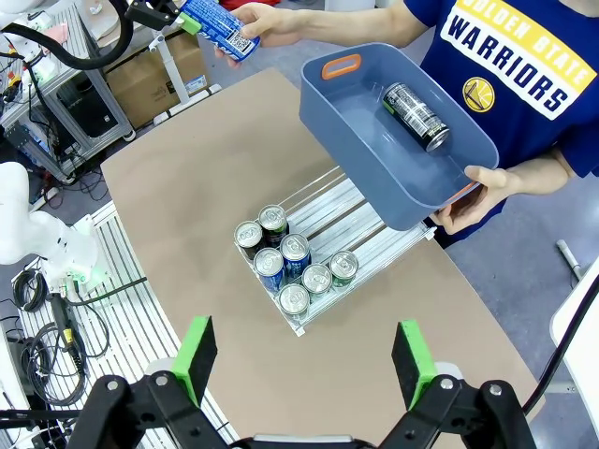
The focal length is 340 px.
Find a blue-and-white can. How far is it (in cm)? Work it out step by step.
Position in the image: (269, 257)
Edges: (255, 270), (283, 270)
Size in the image = 283 - 255 = 28 px
True size: about 4.9 cm
Depth = focal length * true size / size in the image = 340 * 4.9 / 28 = 59.5 cm
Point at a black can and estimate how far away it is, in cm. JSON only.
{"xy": [410, 111], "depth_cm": 48.7}
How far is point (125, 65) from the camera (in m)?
1.700
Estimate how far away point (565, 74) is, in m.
0.362
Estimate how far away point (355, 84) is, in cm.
54.2
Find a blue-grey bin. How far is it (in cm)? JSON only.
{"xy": [357, 75], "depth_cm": 52.7}
